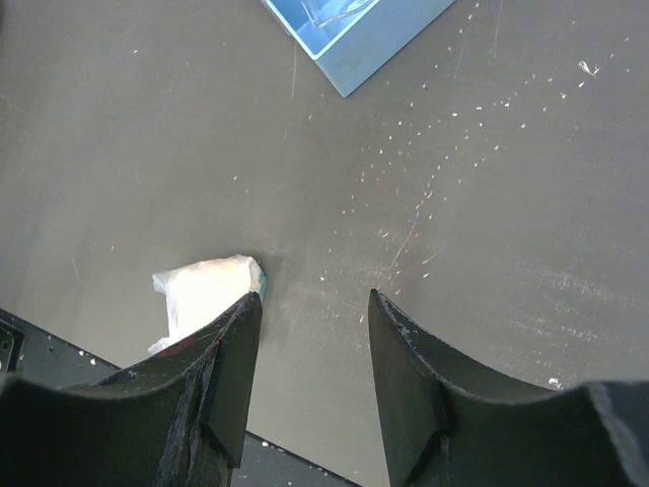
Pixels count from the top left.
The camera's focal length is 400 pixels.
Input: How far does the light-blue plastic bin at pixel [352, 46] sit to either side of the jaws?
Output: Right 2.1 centimetres.
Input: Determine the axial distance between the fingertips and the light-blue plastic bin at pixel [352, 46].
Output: Approx. 16.8 centimetres.
